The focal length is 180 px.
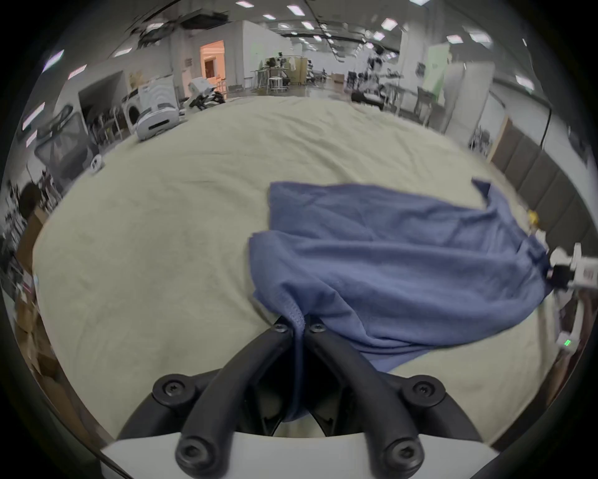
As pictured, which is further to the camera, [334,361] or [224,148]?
[224,148]

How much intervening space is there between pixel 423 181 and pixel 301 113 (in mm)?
391

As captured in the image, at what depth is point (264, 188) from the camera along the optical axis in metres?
0.198

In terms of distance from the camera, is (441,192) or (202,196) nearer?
(202,196)

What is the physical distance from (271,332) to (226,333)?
0.154 ft

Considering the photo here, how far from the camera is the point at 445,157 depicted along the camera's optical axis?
371 mm

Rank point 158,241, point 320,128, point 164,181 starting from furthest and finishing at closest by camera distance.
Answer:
point 320,128
point 164,181
point 158,241

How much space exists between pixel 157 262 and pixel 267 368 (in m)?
0.143

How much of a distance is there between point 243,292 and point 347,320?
7.7cm

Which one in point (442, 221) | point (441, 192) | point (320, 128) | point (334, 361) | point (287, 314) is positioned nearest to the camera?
point (334, 361)

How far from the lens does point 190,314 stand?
11.0cm

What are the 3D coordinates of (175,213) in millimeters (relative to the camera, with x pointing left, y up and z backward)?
(143, 31, -169)

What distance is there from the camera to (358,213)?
0.585 ft

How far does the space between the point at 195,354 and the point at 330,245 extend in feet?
0.438

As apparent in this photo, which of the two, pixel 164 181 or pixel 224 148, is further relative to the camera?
pixel 224 148

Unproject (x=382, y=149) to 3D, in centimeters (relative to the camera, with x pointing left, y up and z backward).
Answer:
(-17.1, 18.6, -30.6)

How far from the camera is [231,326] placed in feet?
0.359

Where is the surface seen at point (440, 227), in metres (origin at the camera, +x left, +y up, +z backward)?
(-0.171, 0.015, -0.169)

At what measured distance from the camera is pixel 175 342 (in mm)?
95

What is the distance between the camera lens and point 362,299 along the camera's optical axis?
115mm

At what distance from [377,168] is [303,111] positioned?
36.5 centimetres

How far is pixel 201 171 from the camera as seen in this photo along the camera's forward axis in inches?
8.64

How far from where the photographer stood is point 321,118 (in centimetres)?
40.9
